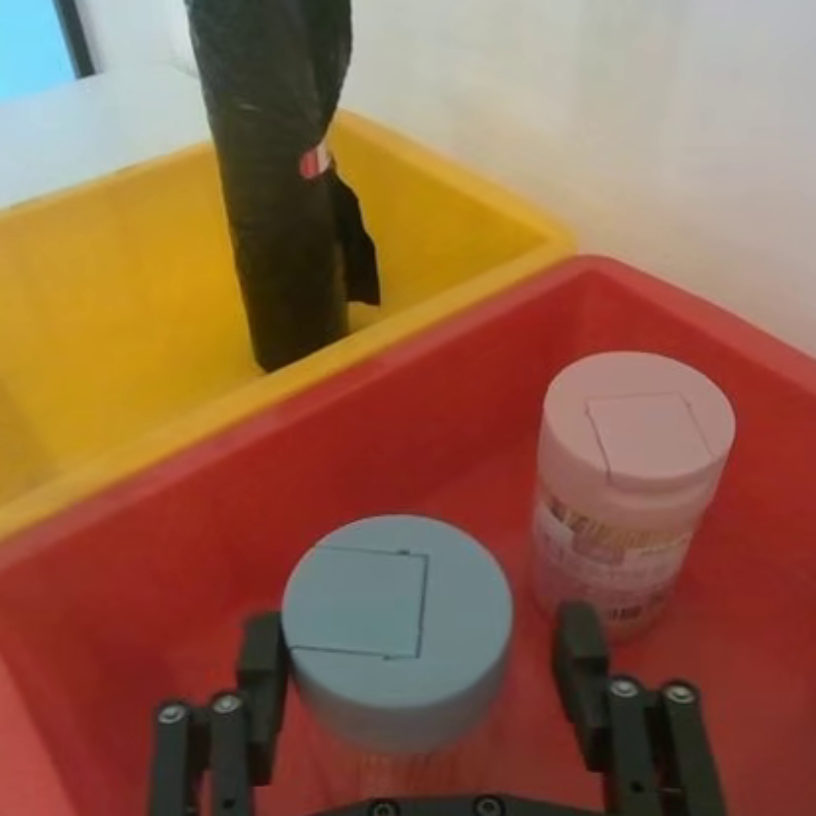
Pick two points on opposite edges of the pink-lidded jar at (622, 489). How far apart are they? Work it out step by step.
Real size ≈ 4.5 cm
Endpoints: (536, 458), (701, 519)
Size in the image = √((701 - 536)² + (519 - 458)²) = 176 px
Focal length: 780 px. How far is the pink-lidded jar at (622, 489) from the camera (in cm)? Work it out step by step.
Distance from the camera = focal length · real size / size in the image = 780 · 4.5 / 176 = 19.9 cm
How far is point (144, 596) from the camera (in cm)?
22.5
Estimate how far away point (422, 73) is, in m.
0.387
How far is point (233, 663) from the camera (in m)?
0.242
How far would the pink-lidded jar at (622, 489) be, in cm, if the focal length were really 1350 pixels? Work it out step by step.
Distance from the camera = focal length · real size / size in the image = 1350 · 4.5 / 176 = 34.5 cm
